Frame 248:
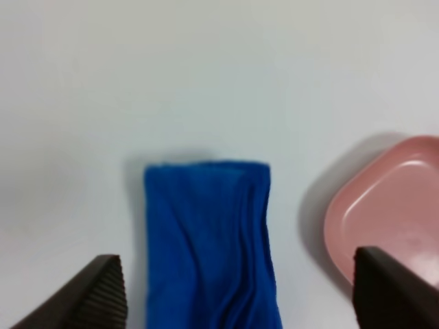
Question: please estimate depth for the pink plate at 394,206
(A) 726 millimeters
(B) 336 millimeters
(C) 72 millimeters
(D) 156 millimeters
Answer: (B) 336 millimeters

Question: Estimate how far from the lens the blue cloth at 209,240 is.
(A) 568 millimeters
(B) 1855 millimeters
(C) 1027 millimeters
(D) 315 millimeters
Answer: (D) 315 millimeters

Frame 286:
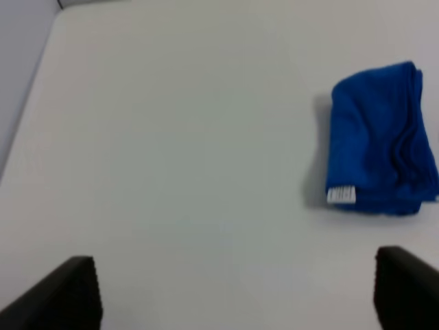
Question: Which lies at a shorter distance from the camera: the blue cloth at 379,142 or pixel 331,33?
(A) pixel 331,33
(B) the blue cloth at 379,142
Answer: (B) the blue cloth at 379,142

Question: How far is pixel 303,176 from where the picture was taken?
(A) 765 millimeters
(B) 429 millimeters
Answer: (B) 429 millimeters

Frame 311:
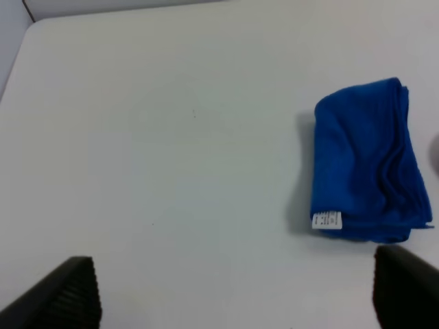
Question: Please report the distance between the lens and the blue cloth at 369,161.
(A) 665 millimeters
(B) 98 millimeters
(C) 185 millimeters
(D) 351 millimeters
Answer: (D) 351 millimeters

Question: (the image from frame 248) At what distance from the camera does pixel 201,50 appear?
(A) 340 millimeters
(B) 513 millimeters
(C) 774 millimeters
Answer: (A) 340 millimeters

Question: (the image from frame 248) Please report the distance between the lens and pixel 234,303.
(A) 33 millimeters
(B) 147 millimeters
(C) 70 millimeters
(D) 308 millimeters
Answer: (D) 308 millimeters

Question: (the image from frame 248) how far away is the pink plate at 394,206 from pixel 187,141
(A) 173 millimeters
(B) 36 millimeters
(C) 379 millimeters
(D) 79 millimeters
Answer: (A) 173 millimeters

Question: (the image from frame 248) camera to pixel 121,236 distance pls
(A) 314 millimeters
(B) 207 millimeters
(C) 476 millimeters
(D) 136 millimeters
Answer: (A) 314 millimeters

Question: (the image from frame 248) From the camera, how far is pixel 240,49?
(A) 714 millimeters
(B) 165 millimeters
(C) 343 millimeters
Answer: (C) 343 millimeters

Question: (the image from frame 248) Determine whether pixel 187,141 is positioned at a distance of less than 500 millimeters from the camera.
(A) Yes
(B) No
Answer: (A) Yes

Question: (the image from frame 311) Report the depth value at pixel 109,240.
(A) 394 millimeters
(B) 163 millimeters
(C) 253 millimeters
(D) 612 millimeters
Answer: (A) 394 millimeters

